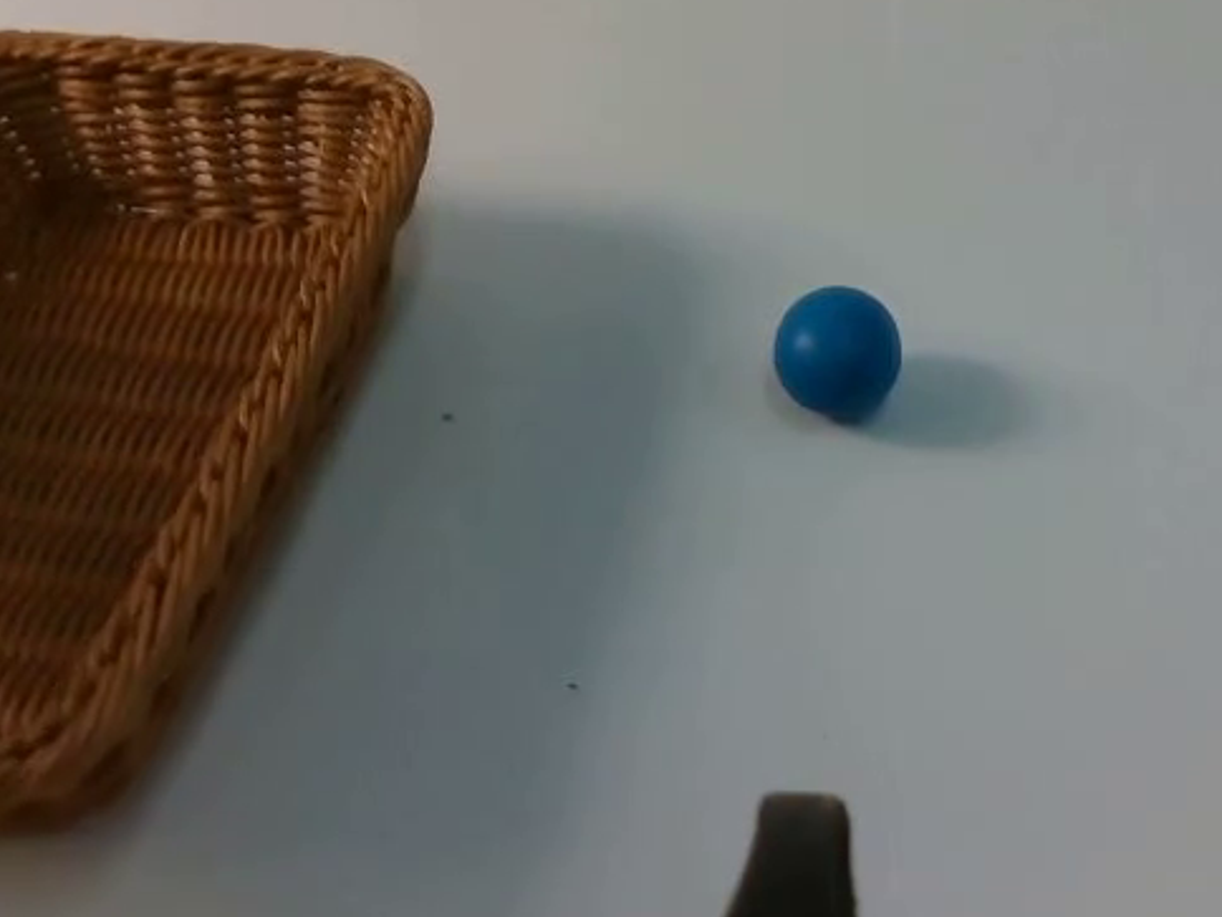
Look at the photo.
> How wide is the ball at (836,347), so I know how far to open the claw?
roughly 4.2 cm
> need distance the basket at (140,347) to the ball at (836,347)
I'd say 24.2 cm.
